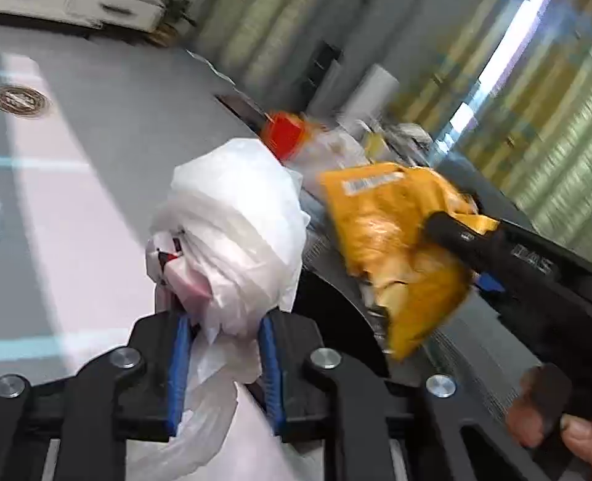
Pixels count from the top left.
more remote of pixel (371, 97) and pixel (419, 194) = pixel (371, 97)
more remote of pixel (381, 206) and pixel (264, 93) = pixel (264, 93)
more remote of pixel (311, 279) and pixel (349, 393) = pixel (311, 279)
